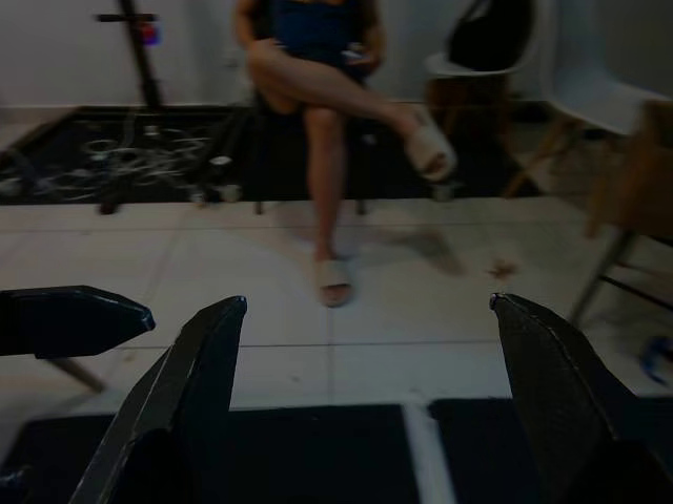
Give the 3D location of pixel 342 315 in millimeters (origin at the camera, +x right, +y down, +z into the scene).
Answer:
(15, 198, 1184)

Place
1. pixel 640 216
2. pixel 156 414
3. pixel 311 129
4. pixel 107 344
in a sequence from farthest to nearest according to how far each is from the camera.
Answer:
1. pixel 311 129
2. pixel 640 216
3. pixel 107 344
4. pixel 156 414

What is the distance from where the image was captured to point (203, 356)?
0.08 meters

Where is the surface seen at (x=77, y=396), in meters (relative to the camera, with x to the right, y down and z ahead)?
(-0.609, 0.360, 1.003)

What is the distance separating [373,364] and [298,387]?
0.627 feet

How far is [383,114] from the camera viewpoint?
112.9cm

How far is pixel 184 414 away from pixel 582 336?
0.247ft

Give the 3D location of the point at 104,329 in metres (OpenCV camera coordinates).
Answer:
(-0.105, 0.039, 0.194)

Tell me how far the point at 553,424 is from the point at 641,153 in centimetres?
100.9

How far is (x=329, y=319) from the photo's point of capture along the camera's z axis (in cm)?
117.4

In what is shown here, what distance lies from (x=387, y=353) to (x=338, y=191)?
46.6 centimetres

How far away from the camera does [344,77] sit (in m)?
1.11

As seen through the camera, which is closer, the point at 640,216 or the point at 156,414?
the point at 156,414

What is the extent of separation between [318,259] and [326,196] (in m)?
0.19

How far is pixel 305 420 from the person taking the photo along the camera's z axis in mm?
926

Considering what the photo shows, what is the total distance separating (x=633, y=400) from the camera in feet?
0.24

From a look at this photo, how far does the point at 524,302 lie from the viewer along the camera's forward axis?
0.328ft

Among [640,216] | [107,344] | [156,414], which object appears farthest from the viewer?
[640,216]

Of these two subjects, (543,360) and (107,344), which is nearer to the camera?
(543,360)

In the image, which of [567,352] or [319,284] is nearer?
[567,352]

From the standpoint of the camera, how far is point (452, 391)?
0.98m

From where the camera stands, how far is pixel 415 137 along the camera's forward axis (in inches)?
43.44
